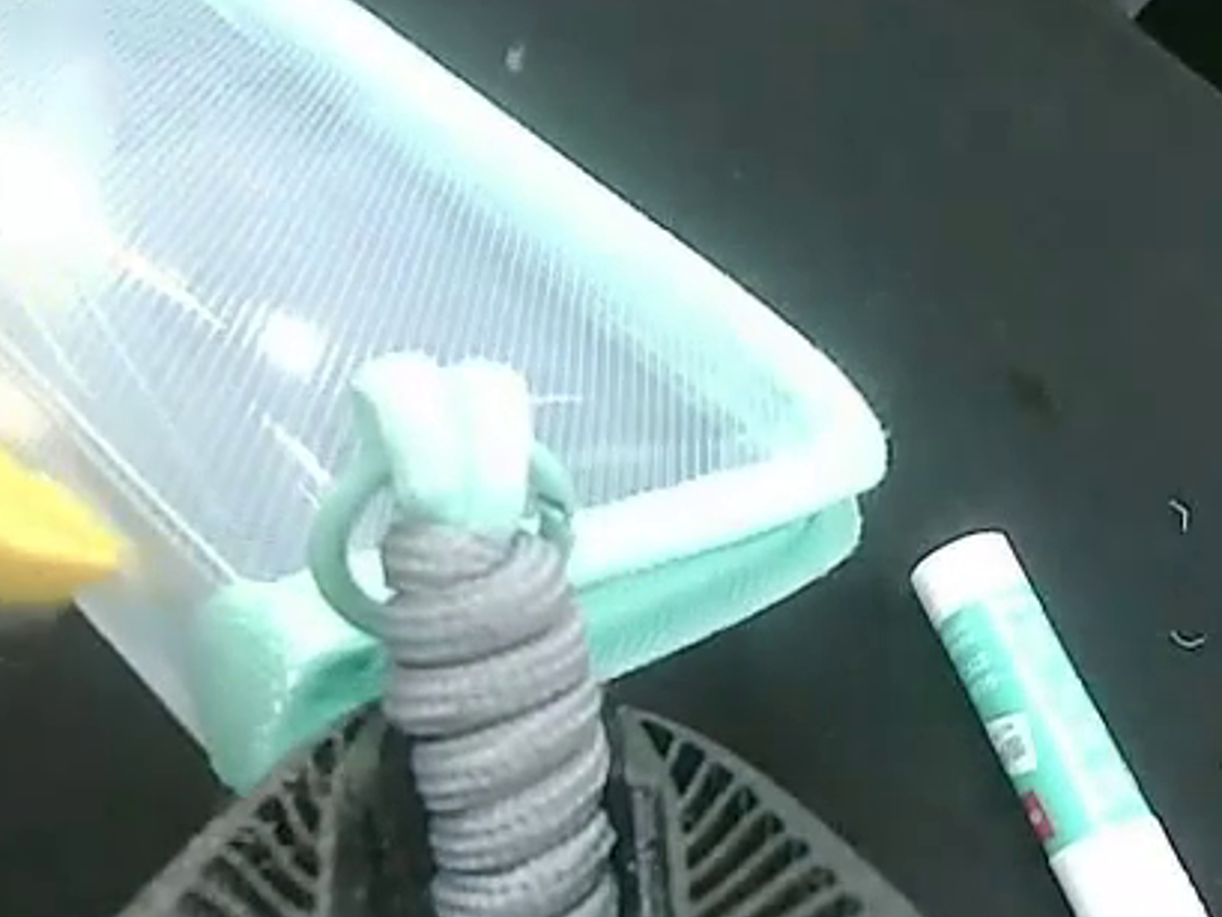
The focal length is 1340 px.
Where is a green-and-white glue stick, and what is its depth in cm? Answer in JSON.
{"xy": [1124, 882], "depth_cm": 22.5}
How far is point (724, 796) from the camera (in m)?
0.10
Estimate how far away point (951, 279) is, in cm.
31.4
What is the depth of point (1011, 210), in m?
0.33
